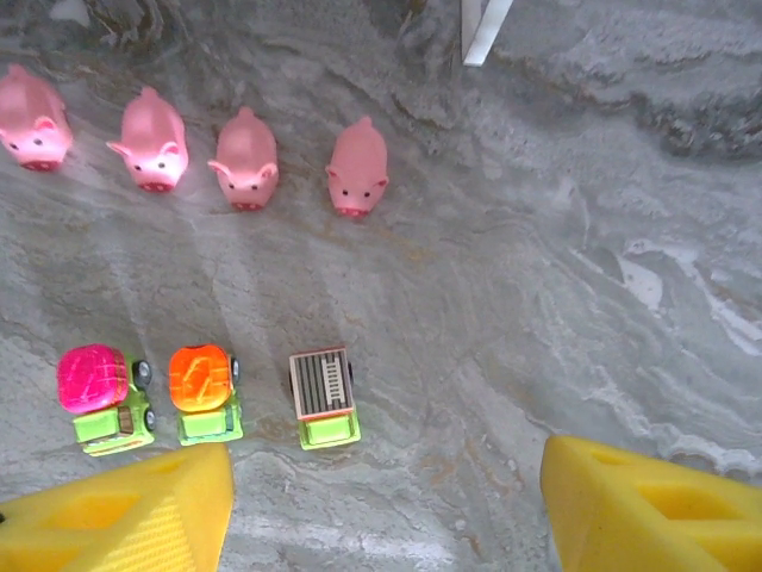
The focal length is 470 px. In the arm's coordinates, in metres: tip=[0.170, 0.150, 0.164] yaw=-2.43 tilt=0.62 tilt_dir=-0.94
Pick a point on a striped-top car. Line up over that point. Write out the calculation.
Striped-top car: pixel (322, 378)
Spot straight below the gripper: (369, 404)
Gap right in the picture ~ -0.022 m
Gap up in the picture ~ 0.015 m
Picture right, in the arm's axes = (cos(yaw), sin(yaw)) = (cos(-2.43), sin(-2.43)) = (-0.757, -0.653)
Picture up, in the arm's axes = (-sin(yaw), cos(yaw)) = (0.653, -0.757)
Move = gap right * picture right + gap up * picture up = -0.022 * (-0.757, -0.653) + 0.015 * (0.653, -0.757) = (0.026, 0.003) m
Target = tip + move = (0.170, 0.150) + (0.026, 0.003) = (0.196, 0.153) m
Length of the move = sqrt(0.026**2 + 0.003**2) = 0.026 m
Lined up already (within 0.02 m)? 0.026 >= 0.02, so no
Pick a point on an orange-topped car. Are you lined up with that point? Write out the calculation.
Orange-topped car: pixel (205, 372)
Spot straight below the gripper: (369, 404)
Gap right in the picture ~ -0.074 m
Gap up in the picture ~ 0.019 m
Picture right, in the arm's axes = (cos(yaw), sin(yaw)) = (cos(-2.43), sin(-2.43)) = (-0.757, -0.653)
Picture up, in the arm's axes = (-sin(yaw), cos(yaw)) = (0.653, -0.757)
Move = gap right * picture right + gap up * picture up = -0.074 * (-0.757, -0.653) + 0.019 * (0.653, -0.757) = (0.068, 0.034) m
Target = tip + move = (0.170, 0.150) + (0.068, 0.034) = (0.238, 0.184) m
Length of the move = sqrt(0.068**2 + 0.034**2) = 0.076 m
Lined up (within 0.02 m)? 0.076 >= 0.02, so no
